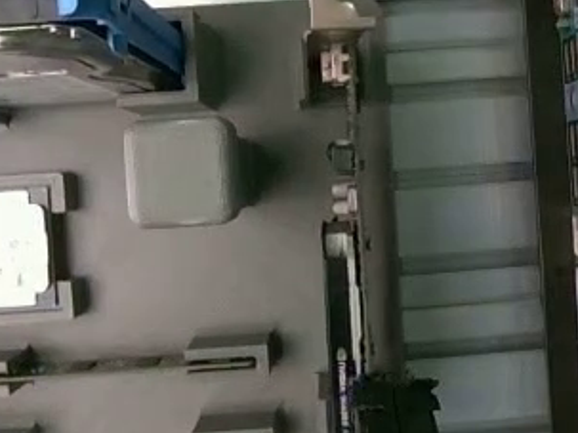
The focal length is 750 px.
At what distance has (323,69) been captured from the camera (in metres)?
0.278

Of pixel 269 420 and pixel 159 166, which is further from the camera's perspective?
pixel 269 420

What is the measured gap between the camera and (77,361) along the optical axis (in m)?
0.346

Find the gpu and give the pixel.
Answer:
(348, 271)

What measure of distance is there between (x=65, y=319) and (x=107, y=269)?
2.8 cm

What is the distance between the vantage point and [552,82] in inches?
12.44

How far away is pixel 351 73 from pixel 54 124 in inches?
6.04

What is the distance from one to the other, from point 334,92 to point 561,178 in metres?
0.106

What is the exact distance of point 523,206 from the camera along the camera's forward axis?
33.3 centimetres

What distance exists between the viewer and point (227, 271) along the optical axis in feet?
1.128

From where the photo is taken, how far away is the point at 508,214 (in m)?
0.334

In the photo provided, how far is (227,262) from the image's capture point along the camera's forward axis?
34.4 cm

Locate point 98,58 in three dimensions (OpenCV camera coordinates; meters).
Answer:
(-0.055, -0.046, 0.222)

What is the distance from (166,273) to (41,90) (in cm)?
10.3

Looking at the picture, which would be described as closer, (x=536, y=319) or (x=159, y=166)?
(x=159, y=166)

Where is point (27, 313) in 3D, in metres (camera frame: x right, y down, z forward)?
(-0.113, 0.042, 0.339)

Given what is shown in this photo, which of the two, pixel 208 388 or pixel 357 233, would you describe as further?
pixel 208 388

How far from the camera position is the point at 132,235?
13.59 inches
